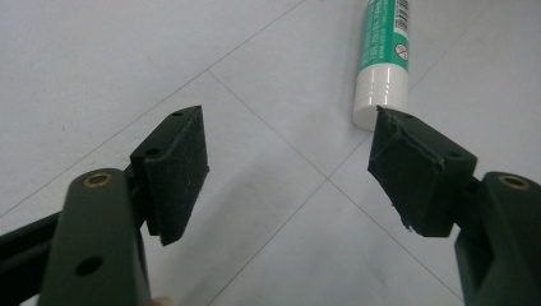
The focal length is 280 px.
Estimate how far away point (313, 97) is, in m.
0.158
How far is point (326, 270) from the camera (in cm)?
12.3
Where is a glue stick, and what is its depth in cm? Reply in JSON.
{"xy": [382, 77], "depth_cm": 13.6}
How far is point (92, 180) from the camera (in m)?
0.076
